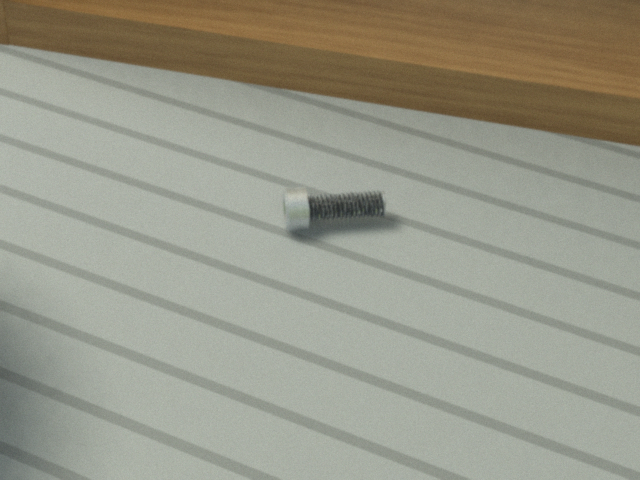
### Which has the lower depth value, the spot at (232,374) or the spot at (173,37)?
The spot at (232,374).

### Which has the lower depth value, the spot at (551,366) or the spot at (289,65)?
The spot at (551,366).

### Which has the lower depth value, the spot at (259,317) or the spot at (418,29)?
The spot at (259,317).

### What's the range from the camera to the bolt located at (328,206)? Roughly is fine.
Approximately 46 centimeters.

